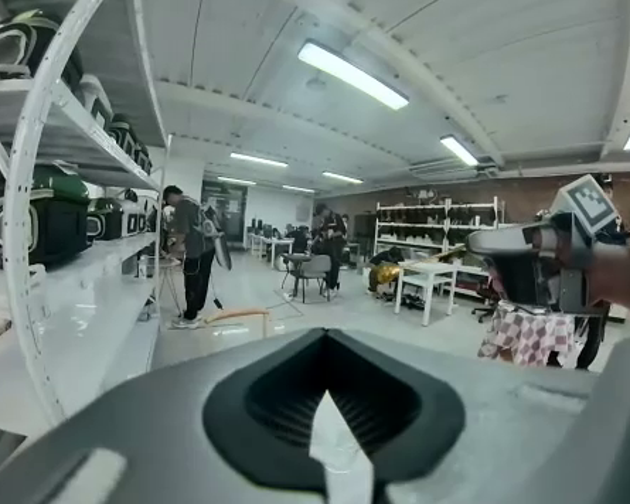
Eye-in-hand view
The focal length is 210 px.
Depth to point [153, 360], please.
1.49 m
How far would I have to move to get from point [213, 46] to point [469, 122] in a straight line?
3.19 m
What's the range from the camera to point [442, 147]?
3.33 m
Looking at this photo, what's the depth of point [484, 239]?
0.21 m
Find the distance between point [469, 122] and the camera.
2.11 m
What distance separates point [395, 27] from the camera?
1.09 m
